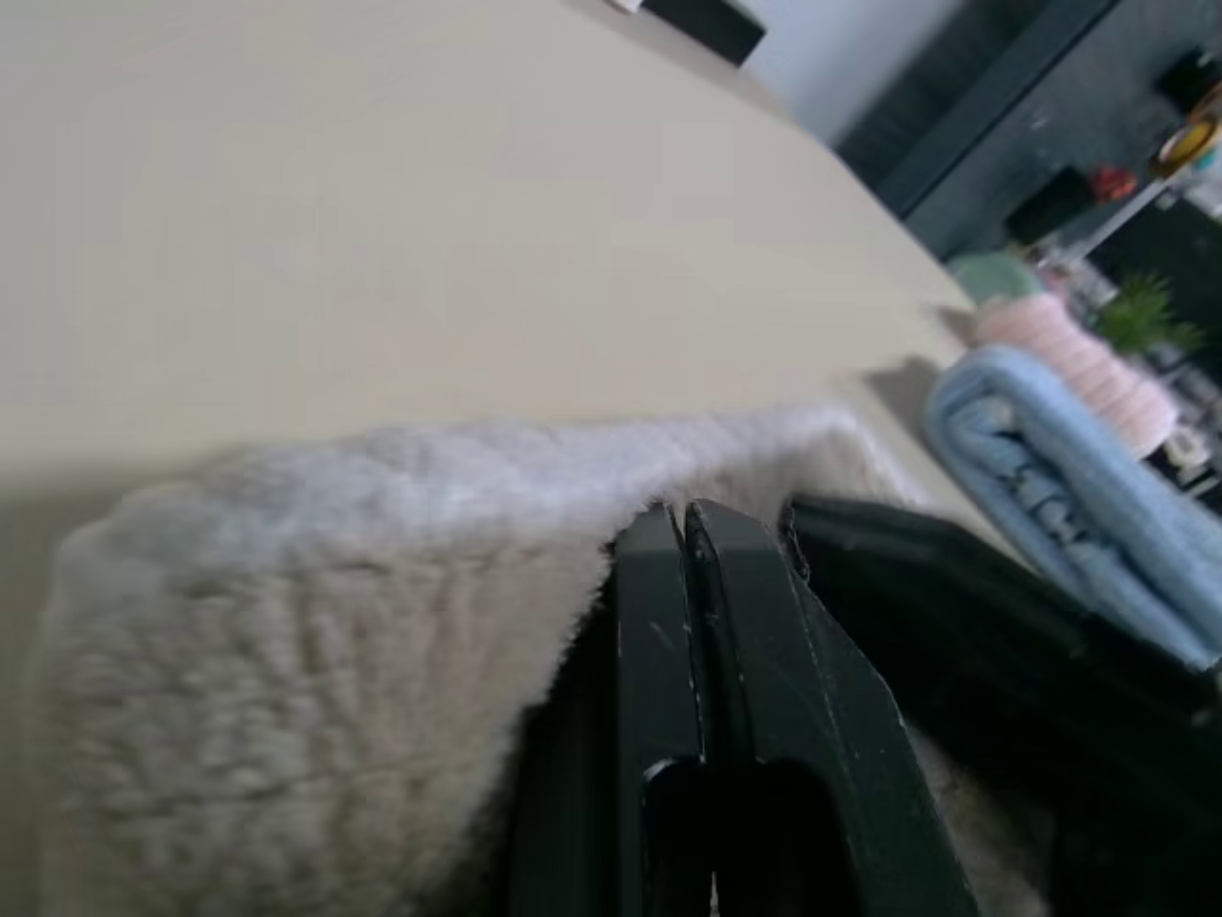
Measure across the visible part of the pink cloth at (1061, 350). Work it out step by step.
True span ~ 13.7 cm
Opposite edges: (996, 304), (1171, 430)
Apparent span = sqrt((1171 - 996)**2 + (430 - 304)**2) = 216 px
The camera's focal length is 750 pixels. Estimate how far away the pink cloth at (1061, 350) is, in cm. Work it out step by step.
Depth = focal length * true span / apparent span = 750 * 13.7 / 216 = 47.6 cm
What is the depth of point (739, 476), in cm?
12.9
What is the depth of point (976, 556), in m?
0.122
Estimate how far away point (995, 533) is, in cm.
29.1
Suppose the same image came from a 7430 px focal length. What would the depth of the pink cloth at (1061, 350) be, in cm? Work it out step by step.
Depth = focal length * true span / apparent span = 7430 * 13.7 / 216 = 471.3 cm
